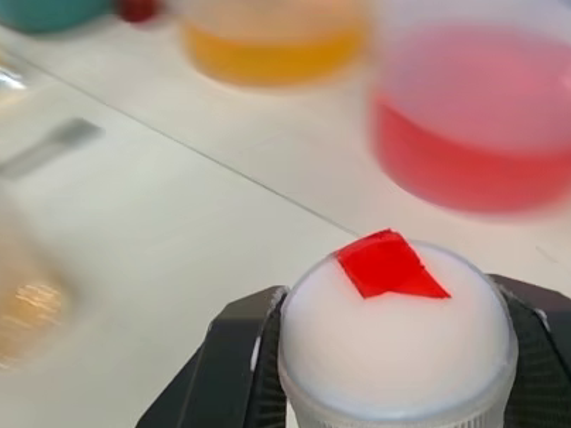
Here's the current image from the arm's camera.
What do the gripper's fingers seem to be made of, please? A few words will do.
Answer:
Black plastic or rubber-like material
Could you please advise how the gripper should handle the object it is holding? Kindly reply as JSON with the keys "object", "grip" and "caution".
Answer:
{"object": "round white-topped container or cap", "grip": "hold it by opposite sides with gentle, even pressure", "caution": "keep it upright and avoid squeezing hard, in case it is open or filled"}
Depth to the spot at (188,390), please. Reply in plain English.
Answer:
The distance between the lens and the spot at (188,390) is 6.6 centimetres.
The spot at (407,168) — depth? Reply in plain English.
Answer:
The scene depth at the spot at (407,168) is 36.4 centimetres.
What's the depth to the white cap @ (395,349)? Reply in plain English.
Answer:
Seen from the camera, the white cap @ (395,349) lies at a depth of 7.4 centimetres.
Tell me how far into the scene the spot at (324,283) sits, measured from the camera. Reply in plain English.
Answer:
The distance between the lens and the spot at (324,283) is 8.5 centimetres.
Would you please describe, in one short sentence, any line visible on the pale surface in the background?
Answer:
A thin, dark, straight line runs diagonally across the pale surface, like a seam.
